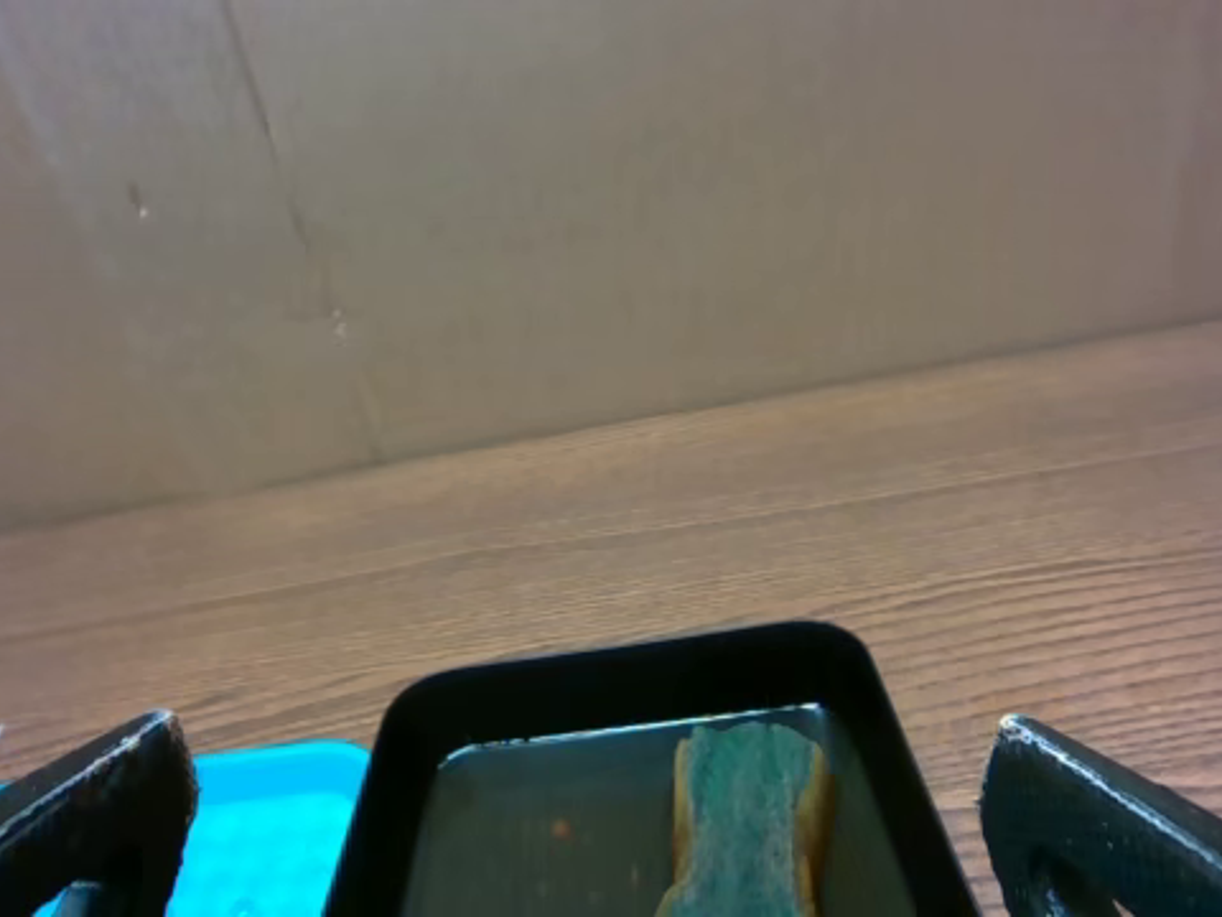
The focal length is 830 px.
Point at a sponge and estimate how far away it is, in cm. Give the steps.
Pixel: (752, 767)
Edges: (674, 815), (825, 833)
Span in pixels = √((825 - 674)² + (833 - 815)²) = 152 px
Physical span ≈ 4.9 cm
Distance = focal length · physical span / span in pixels = 830 · 4.9 / 152 = 26.8 cm
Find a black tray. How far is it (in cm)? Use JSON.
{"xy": [515, 801], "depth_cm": 32.4}
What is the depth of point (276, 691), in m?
0.420
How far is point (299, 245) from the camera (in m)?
0.576
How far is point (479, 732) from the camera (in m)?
0.348
